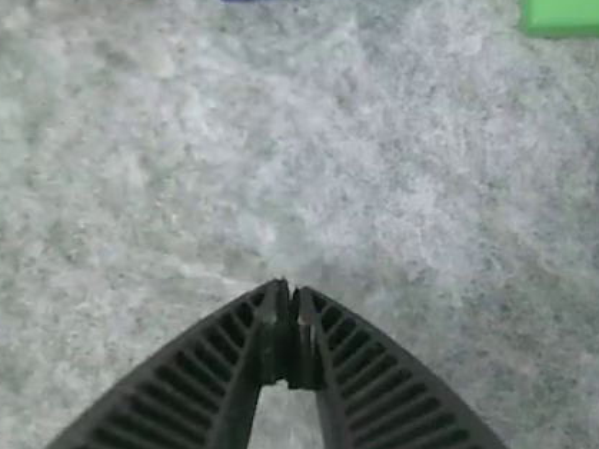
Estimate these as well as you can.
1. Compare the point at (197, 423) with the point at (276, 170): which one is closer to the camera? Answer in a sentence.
From the camera's viewpoint, the closer of the point at (197, 423) and the point at (276, 170) is the point at (197, 423).
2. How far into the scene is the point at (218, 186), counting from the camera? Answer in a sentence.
The photo places the point at (218, 186) at a depth of 0.141 m.
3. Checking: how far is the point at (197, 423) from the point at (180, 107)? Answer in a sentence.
A string stretched from the point at (197, 423) to the point at (180, 107) would measure 0.074 m.
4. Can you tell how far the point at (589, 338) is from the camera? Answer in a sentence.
Measured from the camera, the point at (589, 338) is 0.140 m away.
